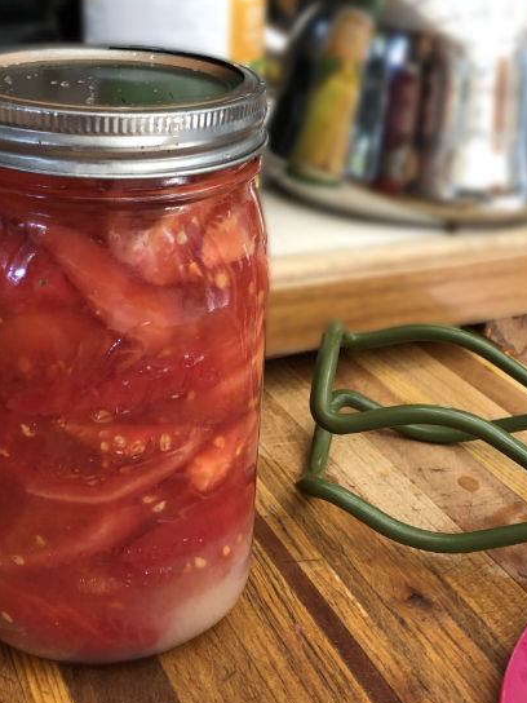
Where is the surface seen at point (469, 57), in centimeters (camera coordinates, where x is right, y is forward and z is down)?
(16, 73, -23)

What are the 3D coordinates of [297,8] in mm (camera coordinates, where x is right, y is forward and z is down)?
(32, 865, -317)

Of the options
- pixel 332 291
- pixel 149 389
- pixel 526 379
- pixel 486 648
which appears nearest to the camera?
pixel 149 389

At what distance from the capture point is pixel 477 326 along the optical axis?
0.74m

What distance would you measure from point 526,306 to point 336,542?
33 centimetres

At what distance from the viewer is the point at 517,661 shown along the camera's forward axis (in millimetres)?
396

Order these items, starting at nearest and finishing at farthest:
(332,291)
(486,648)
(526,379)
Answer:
(486,648) → (526,379) → (332,291)

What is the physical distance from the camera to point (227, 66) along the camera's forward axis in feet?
1.29

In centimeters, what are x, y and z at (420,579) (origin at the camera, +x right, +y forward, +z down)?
(8, 46, 11)

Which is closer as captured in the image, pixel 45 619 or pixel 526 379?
pixel 45 619

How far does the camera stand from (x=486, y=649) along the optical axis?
1.37 feet

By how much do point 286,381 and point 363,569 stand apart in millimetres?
193

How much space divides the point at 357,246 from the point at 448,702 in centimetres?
42

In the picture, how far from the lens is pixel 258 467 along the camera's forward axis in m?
0.54

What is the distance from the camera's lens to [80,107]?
1.03 ft

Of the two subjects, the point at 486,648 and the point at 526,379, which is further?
the point at 526,379

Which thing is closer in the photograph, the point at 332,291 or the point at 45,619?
the point at 45,619

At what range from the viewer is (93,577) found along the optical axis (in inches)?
14.9

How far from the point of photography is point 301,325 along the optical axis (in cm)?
65

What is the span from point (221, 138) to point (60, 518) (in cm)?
16

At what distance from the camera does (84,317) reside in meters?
0.34

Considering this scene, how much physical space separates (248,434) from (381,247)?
362 mm

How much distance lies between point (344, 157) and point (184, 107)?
46cm
